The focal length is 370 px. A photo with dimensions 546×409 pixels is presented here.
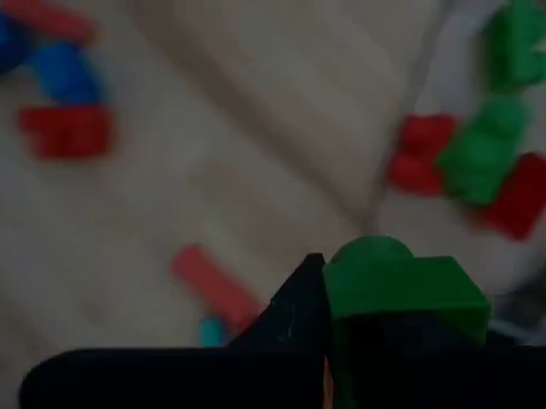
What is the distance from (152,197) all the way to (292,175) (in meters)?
0.122

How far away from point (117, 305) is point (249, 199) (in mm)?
146

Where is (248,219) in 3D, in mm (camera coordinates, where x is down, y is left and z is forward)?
(13, 20, 319)

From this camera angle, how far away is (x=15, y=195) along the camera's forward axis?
33.8 centimetres

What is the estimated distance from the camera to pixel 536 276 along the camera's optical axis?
0.296 meters

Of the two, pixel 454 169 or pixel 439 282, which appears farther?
pixel 454 169

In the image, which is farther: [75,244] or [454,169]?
[75,244]

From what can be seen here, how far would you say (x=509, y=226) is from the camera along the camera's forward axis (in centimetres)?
26.3

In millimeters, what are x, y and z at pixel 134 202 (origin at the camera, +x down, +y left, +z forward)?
(-1, 119, 328)

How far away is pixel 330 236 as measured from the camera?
312 mm

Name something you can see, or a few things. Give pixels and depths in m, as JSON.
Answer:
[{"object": "small green plastic block", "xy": [405, 285], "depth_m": 0.076}]

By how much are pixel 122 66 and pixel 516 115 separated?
318 millimetres

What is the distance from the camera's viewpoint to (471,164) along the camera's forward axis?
24.6 cm

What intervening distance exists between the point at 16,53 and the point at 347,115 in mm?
286

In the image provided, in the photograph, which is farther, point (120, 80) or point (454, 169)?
point (120, 80)

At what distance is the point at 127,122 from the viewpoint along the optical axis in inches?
13.05

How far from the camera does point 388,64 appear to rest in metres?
0.314

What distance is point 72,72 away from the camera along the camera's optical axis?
30.3 centimetres
